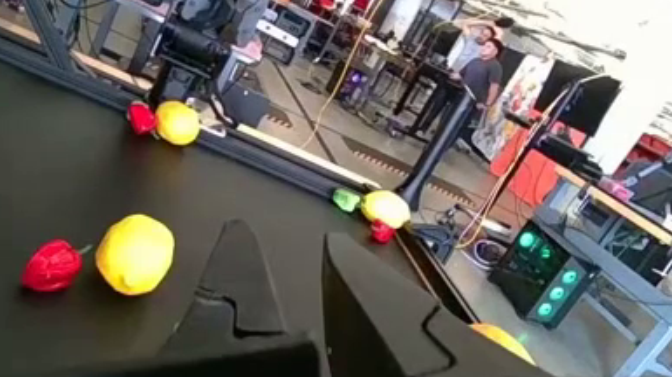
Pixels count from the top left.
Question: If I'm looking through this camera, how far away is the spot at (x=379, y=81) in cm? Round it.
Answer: 488 cm

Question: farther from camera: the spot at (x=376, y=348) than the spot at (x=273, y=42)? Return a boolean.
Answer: False

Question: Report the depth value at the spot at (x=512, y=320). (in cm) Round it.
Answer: 330 cm

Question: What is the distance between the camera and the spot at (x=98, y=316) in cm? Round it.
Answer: 35 cm

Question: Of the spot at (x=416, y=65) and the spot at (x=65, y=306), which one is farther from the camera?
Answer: The spot at (x=416, y=65)

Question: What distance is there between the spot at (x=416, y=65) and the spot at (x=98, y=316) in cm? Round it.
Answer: 469 cm

